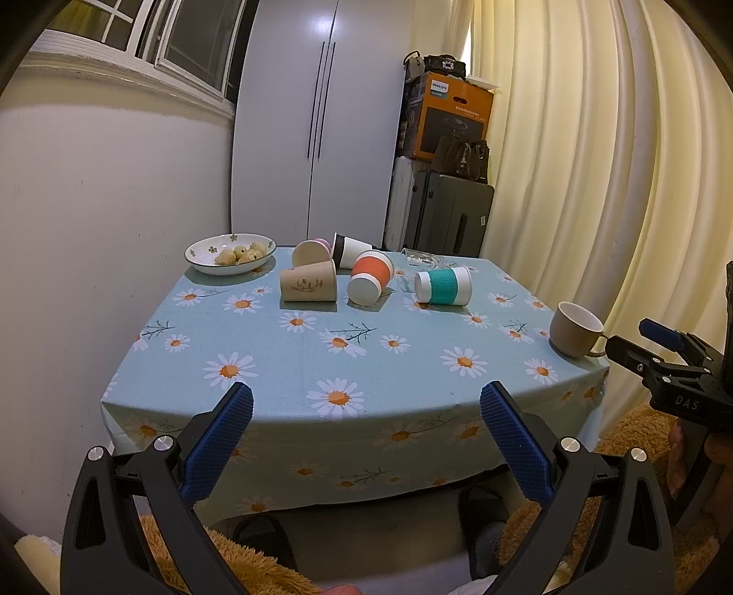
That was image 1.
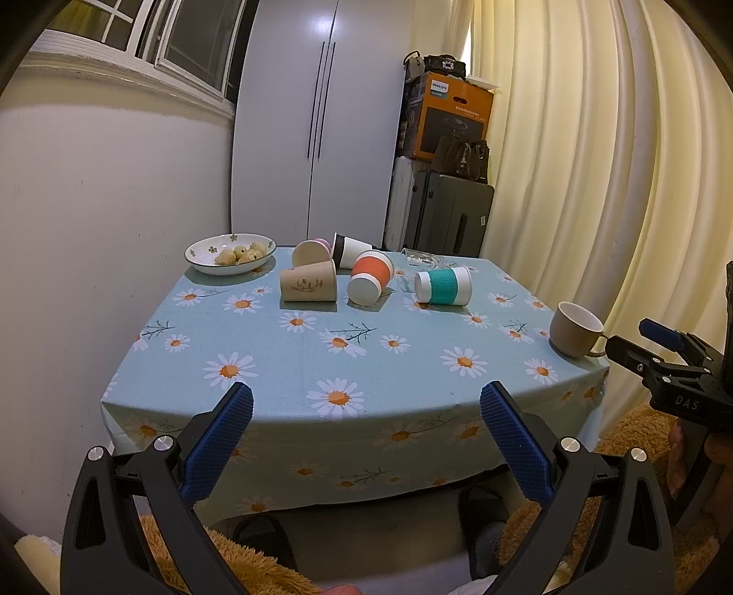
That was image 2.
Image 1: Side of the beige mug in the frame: right.
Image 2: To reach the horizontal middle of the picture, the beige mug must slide left.
